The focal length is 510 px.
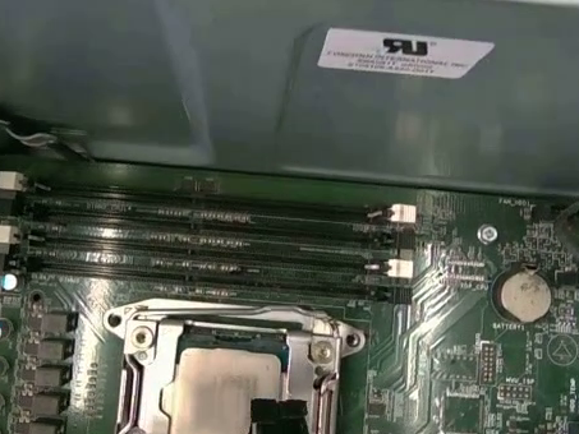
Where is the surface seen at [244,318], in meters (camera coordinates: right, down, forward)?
(-0.018, 0.040, 0.196)

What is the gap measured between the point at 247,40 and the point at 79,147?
12.5 cm

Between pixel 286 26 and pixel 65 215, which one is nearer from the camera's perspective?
pixel 286 26

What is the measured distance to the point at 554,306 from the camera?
0.212 m

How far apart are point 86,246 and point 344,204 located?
0.341ft

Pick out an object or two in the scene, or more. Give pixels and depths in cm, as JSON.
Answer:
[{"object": "silver cpu cover", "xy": [134, 364], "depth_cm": 18.8}, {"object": "coin battery", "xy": [520, 292], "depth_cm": 20.4}]

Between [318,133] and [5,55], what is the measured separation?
0.283ft

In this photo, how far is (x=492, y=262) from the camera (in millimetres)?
211

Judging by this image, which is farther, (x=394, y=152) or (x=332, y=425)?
(x=332, y=425)

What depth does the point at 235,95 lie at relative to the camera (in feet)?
0.413

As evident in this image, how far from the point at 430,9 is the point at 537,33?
0.80 inches

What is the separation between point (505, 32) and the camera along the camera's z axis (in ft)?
0.292

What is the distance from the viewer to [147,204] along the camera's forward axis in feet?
0.652

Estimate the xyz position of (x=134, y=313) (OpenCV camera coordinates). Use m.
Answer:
(-0.060, 0.037, 0.191)

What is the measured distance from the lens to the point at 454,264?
0.687 ft

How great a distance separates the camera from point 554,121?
0.433 feet

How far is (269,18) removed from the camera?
0.289 feet

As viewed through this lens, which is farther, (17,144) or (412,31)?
(17,144)
